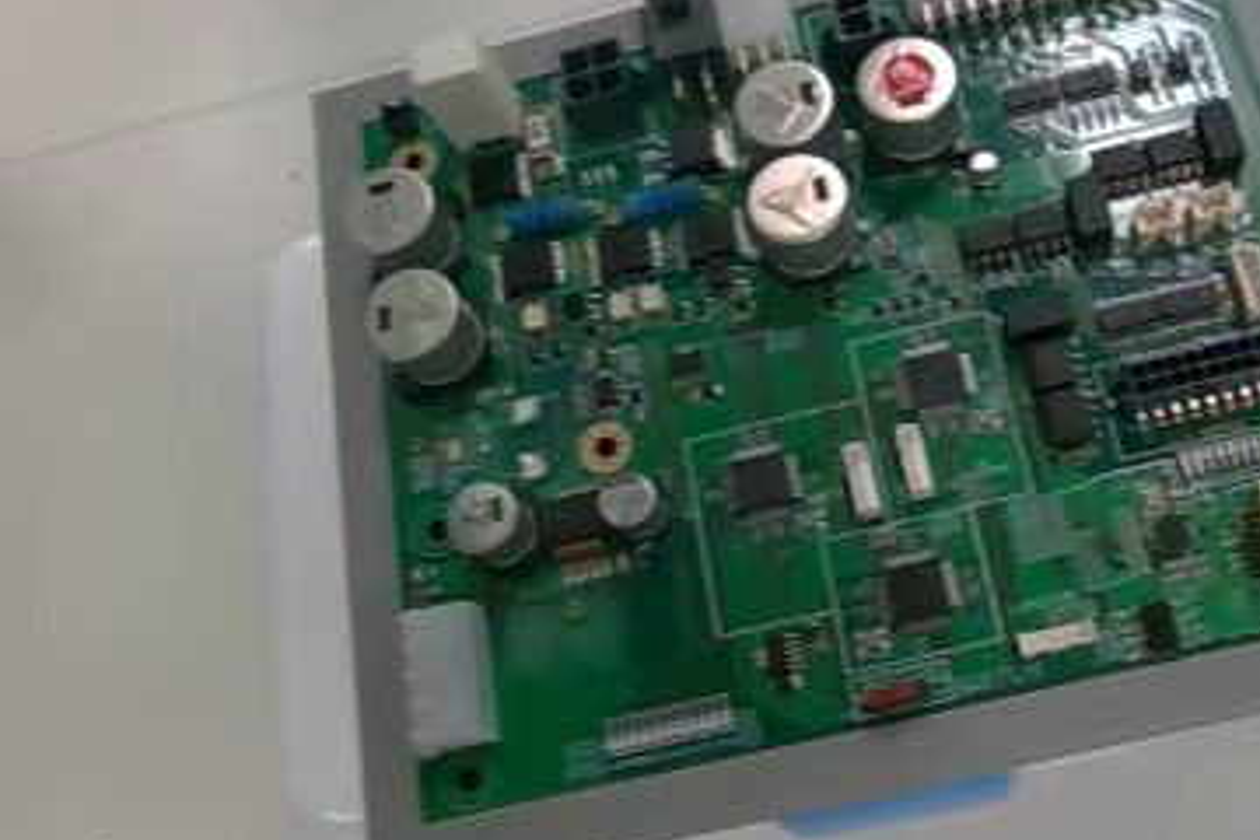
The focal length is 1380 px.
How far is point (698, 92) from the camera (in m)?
0.267
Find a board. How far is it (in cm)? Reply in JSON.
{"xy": [1156, 414], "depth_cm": 23.5}
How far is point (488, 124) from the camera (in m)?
0.267
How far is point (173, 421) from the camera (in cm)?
42.5
